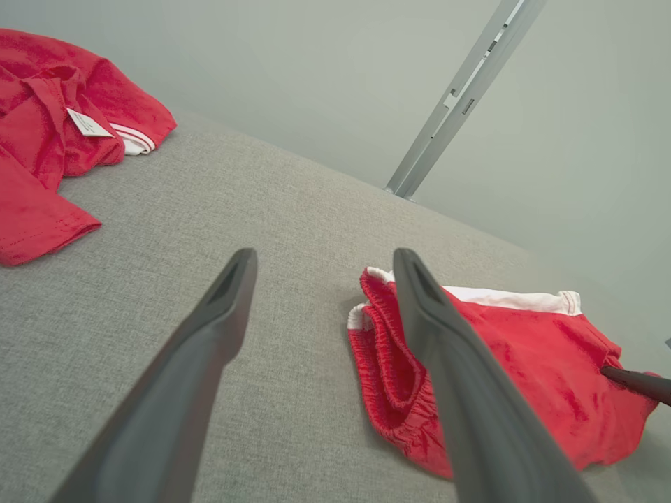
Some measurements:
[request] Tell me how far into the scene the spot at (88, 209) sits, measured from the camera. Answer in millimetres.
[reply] Its depth is about 232 millimetres.
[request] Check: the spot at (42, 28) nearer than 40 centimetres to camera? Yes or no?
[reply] No.
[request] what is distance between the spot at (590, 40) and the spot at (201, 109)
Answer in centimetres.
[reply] About 79.4 centimetres, straight-line.
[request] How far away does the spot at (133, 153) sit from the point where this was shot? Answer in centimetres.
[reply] Maybe 29.3 centimetres.
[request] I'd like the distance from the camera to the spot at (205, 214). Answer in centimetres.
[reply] 28.0 centimetres.
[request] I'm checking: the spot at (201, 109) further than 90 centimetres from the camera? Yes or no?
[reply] No.
